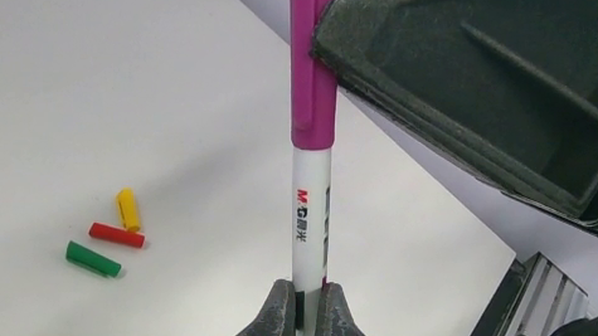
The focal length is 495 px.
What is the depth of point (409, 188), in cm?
67.2
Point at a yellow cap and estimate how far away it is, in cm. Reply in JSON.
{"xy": [127, 208], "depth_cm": 42.1}
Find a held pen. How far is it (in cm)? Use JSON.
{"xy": [307, 214], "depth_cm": 13.1}
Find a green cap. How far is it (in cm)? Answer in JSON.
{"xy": [93, 259], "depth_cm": 37.5}
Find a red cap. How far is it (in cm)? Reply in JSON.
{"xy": [118, 234], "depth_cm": 39.9}
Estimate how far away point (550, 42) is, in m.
0.119
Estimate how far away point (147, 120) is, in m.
0.509
